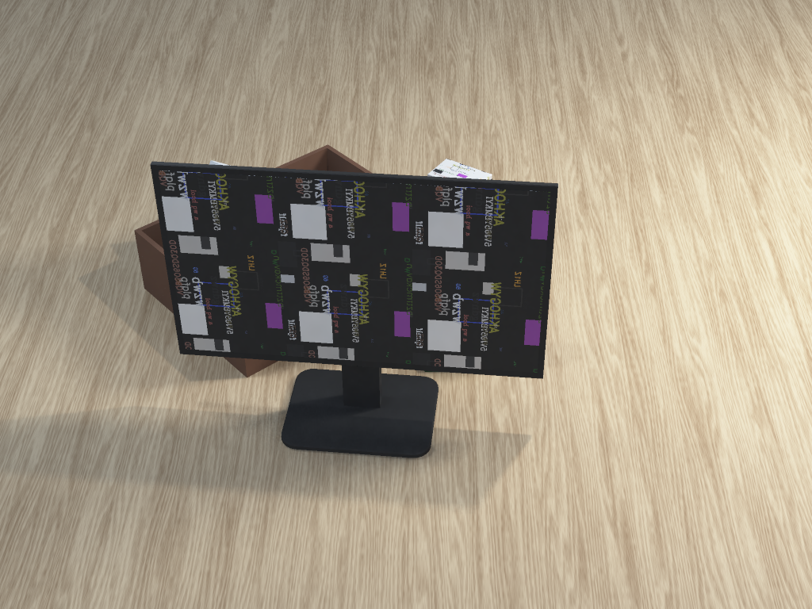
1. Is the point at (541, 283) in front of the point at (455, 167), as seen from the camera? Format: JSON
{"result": true}
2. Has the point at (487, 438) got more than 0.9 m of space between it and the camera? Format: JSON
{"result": true}
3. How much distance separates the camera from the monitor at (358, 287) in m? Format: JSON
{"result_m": 1.76}
